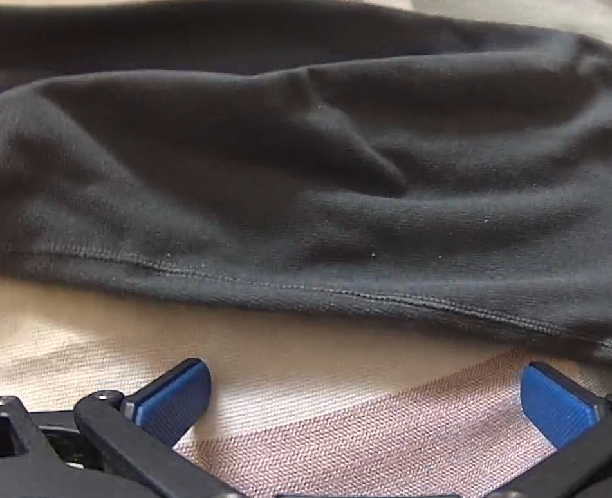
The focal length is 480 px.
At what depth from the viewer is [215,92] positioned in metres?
0.165

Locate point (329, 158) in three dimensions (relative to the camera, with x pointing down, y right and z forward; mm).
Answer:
(-33, 8, 176)

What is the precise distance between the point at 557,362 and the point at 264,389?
11.2 cm

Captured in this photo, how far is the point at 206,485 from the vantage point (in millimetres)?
69

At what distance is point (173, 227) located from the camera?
0.162 m

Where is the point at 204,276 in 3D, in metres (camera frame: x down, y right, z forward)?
(0.009, -0.034, 0.157)

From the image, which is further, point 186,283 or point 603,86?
point 603,86

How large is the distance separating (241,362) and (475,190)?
0.377ft

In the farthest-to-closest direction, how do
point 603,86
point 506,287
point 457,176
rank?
point 603,86 → point 457,176 → point 506,287

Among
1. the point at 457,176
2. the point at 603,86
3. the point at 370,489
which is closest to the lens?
the point at 370,489

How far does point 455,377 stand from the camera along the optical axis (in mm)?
160

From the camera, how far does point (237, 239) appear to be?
0.166m

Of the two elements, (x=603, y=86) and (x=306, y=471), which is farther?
(x=603, y=86)

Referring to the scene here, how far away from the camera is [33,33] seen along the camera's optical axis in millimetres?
164

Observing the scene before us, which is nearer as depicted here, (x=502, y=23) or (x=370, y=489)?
(x=370, y=489)

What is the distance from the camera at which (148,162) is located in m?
0.166

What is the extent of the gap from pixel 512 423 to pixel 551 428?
0.166 ft

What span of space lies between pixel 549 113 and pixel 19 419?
247mm

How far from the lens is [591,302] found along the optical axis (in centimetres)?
16.9

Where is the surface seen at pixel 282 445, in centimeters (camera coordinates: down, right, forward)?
(6.2, -0.9, 14.5)

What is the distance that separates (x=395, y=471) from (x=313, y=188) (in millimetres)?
103

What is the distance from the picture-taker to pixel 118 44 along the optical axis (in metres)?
0.172

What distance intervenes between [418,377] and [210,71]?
13.9 cm
